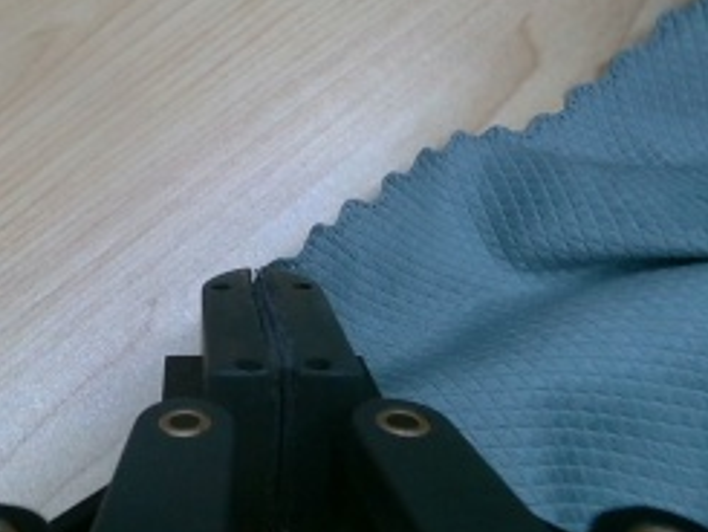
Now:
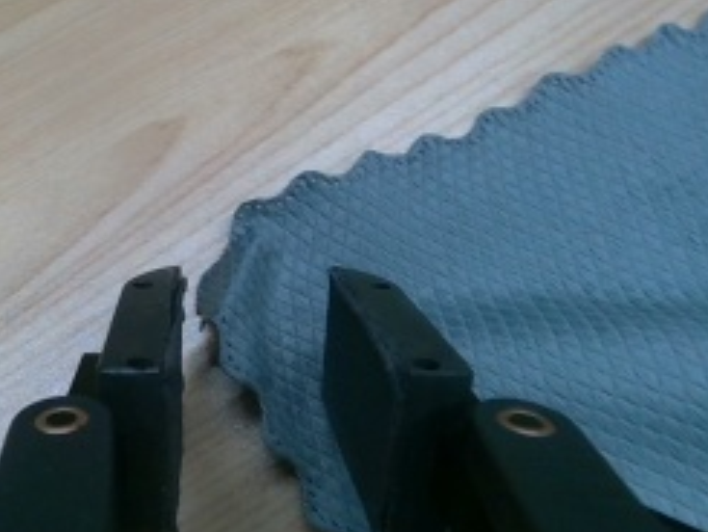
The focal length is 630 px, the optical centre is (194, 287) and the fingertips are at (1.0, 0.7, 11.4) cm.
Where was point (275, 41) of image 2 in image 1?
[27, 27]
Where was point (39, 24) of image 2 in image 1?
out of view
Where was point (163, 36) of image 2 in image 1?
out of view
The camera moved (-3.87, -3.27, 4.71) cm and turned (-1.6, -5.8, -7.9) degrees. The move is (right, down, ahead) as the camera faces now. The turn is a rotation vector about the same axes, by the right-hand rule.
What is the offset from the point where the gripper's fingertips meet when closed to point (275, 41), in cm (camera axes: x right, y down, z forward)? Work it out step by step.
Match in image 1: (27, 27)
Lens distortion: small
Corrected for the turn = (27, 27) rotated by (1.6, 5.8, 7.9) degrees = (130, -5)
Disparity in x = 130 - 275 = -145 px
Pixels from centre = 130 - 194 = -64 px
Depth = (focal length * move right - pixels from centre * move ahead) / disparity = (630 * (-3.87) - (-64) * 4.71) / (-145) = (-2438.1 - (-301.44)) / (-145) = -2136.66 / (-145) = 14.7 cm
Right of the camera = (x - centre x) * depth / focal length = (275 - 194) * 14.7 / 630 = 1.9 cm
Down from the camera = (y - centre y) * depth / focal length = (41 - 287) * 14.7 / 630 = -5.7 cm
From the fingertips = (right, down, depth) - fingertips = (1.9, -5.7, 14.7) - (1.0, 0.7, 11.4) = (0.9, -6.4, 3.3) cm
Between the fingers? no
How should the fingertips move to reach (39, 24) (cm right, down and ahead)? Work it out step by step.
Match in image 1: out of view, so can't triangulate
Depth by eye ~ 15.6 cm
Right of the camera = (x - centre x) * depth / focal length = (39 - 194) * 15.6 / 630 = -3.8 cm
Down from the camera = (y - centre y) * depth / focal length = (24 - 287) * 15.6 / 630 = -6.5 cm
From the fingertips = (right, down, depth) - fingertips = (-3.8, -6.5, 15.6) - (1.0, 0.7, 11.4) = (-4.8, -7.2, 4.2) cm
Between the fingers? no
